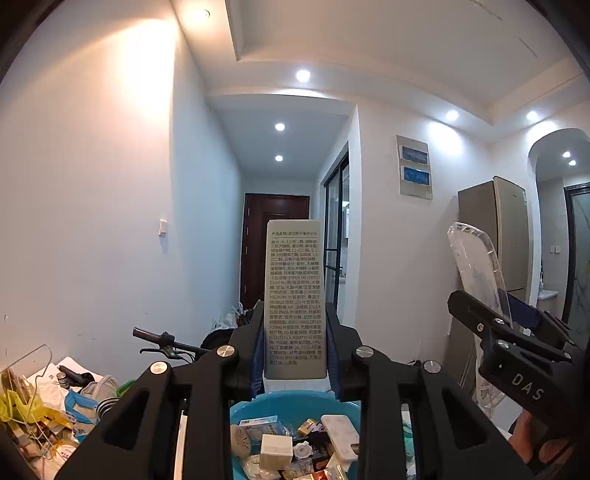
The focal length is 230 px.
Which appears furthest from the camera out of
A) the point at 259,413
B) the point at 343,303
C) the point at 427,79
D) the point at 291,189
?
the point at 291,189

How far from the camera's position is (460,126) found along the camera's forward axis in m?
1.52

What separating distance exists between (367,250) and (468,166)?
138.6cm

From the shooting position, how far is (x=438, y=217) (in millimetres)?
1529

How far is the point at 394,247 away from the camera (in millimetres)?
1505

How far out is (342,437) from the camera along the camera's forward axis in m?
0.33

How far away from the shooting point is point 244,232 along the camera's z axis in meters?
4.04

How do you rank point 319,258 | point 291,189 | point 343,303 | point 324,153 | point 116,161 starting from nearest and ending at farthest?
point 319,258, point 116,161, point 343,303, point 324,153, point 291,189

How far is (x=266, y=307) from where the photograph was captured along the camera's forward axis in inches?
3.88

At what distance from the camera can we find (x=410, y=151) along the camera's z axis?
4.955 ft

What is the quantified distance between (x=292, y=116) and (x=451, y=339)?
8.119 feet

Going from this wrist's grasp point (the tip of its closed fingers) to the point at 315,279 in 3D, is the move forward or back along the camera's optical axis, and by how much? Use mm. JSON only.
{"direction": "back", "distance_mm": 29}

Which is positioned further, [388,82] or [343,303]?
[343,303]

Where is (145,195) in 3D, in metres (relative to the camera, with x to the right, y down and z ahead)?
(-0.748, -0.268, 0.938)

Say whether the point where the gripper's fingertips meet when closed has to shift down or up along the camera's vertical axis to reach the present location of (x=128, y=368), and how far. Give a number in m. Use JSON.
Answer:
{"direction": "down", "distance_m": 0.517}

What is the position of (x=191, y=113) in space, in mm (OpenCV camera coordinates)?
(-735, -970, 1283)

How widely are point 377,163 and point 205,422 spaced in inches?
67.89

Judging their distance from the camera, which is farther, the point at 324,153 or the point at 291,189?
the point at 291,189

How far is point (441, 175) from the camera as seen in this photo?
1534 millimetres

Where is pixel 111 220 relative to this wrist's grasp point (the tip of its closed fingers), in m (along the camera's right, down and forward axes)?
(-0.741, -0.153, 0.561)

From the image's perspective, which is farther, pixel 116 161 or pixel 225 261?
pixel 225 261

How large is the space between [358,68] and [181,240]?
1750 millimetres

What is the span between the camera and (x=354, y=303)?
1.53 m

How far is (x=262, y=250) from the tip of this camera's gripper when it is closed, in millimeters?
3976

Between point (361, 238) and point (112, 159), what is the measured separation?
1.49 meters

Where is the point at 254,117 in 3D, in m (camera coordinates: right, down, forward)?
(-0.392, -1.283, 1.915)

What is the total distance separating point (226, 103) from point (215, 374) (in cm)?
204.2
